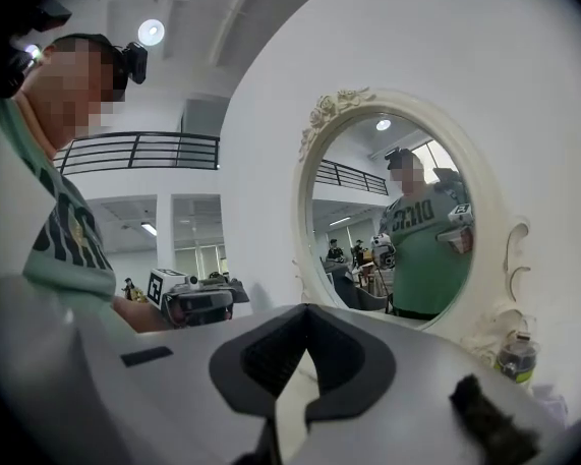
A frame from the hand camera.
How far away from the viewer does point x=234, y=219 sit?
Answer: 1613 millimetres
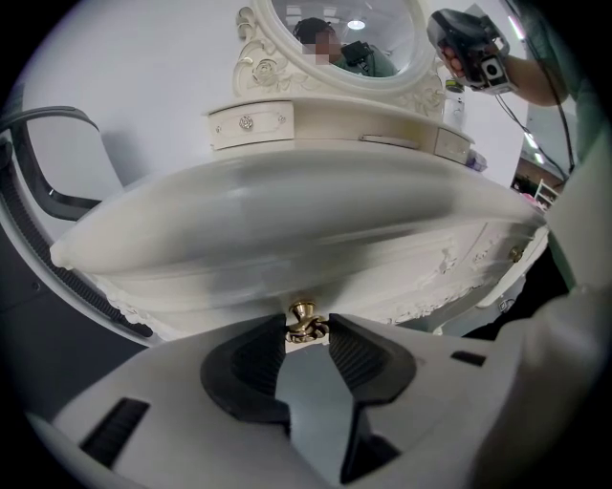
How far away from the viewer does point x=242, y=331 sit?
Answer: 74 millimetres
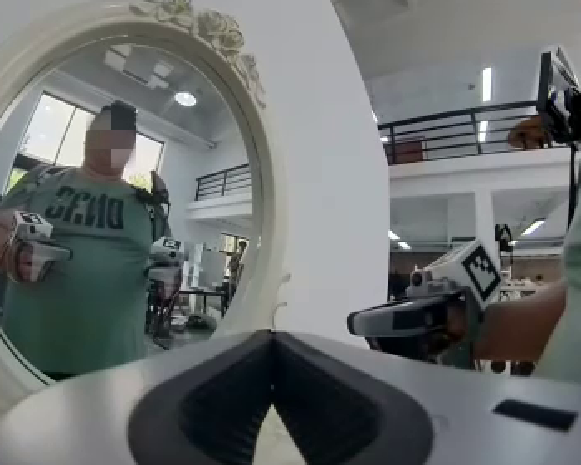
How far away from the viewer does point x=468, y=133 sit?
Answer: 3260 millimetres
